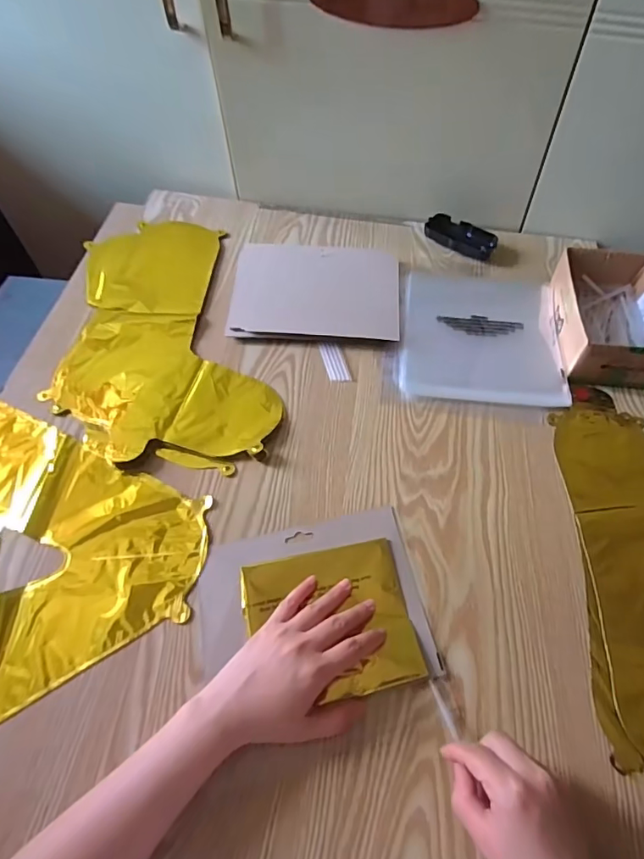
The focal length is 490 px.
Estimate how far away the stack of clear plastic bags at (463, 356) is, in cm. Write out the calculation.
Edges: (399, 350), (559, 351)
Actual size ≈ 21.0 cm
Size in pixels = √((559 - 399)² + (351 - 350)²) = 160 px
Depth = focal length × actual size / size in pixels = 490 × 21.0 / 160 = 64.3 cm
